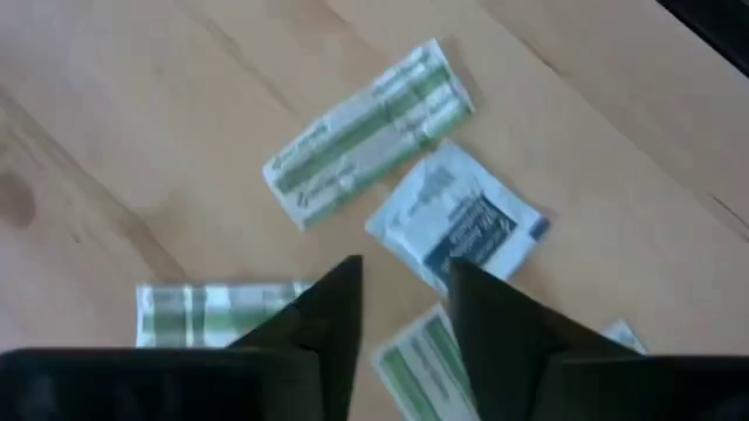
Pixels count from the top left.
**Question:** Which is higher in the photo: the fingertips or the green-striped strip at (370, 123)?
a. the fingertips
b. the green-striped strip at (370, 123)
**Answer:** b

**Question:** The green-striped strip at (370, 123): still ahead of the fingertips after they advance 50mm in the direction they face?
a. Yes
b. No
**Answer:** a

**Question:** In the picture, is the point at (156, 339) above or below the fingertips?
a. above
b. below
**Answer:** b

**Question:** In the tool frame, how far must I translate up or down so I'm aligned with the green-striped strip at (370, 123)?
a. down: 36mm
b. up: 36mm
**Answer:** b

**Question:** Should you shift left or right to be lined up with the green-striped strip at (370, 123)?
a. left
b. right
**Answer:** a

